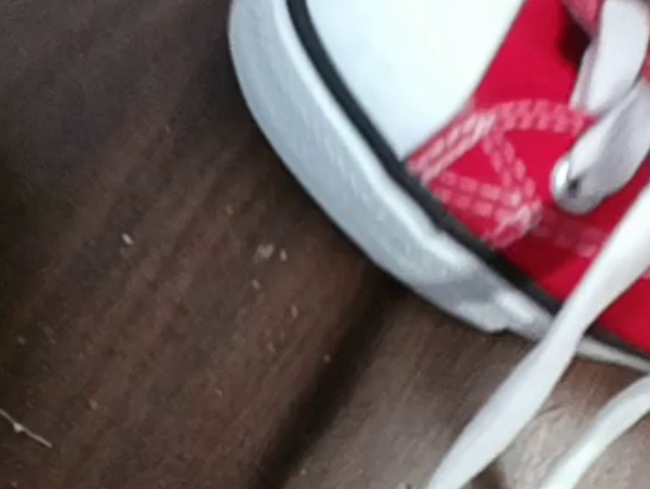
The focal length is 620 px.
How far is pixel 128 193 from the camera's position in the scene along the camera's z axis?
0.13 m

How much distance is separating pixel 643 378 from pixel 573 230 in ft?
0.18

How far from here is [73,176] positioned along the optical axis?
131 mm

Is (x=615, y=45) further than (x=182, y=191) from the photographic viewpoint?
No

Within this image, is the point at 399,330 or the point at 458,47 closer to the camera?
the point at 458,47

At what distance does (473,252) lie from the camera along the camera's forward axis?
0.10 meters

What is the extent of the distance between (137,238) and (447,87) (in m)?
0.07

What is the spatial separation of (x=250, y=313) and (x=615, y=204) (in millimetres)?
74

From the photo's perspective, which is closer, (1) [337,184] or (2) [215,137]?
(1) [337,184]

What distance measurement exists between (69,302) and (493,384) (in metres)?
0.09

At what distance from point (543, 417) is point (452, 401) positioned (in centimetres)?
2.2

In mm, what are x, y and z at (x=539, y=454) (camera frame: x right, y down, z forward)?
(48, 46, 127)

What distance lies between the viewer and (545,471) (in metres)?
0.13

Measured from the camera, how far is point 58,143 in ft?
0.44

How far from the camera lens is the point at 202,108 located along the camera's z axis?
0.14 meters

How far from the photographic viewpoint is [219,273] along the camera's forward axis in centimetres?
13.0

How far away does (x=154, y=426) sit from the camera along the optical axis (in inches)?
4.67

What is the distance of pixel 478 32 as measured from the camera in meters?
0.10

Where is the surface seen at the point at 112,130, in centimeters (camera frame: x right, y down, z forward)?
(-4.9, -2.6, 13.6)

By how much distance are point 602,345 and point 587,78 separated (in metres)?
0.05

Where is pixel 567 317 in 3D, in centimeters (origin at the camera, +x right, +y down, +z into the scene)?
(3.7, 1.1, 9.1)
